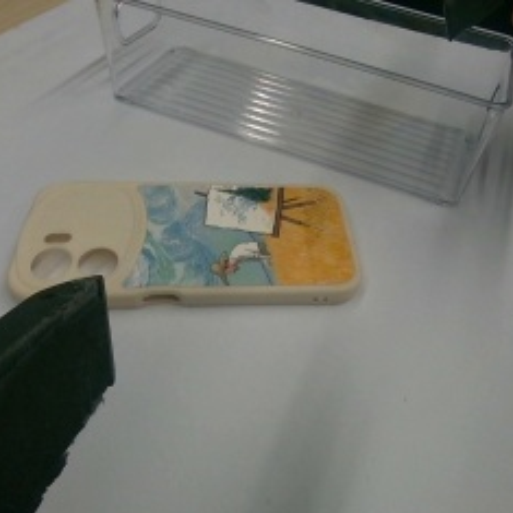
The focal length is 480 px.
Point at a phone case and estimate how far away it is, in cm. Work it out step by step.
Location: (191, 245)
Opposite edges: (18, 244), (352, 244)
Size in the image = 352 - 18 = 334 px
Real size ≈ 17.0 cm
Distance from the camera = focal length × real size / size in the image = 480 × 17.0 / 334 = 24.4 cm
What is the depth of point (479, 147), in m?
0.279
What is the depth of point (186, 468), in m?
0.185
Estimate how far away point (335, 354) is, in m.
0.226
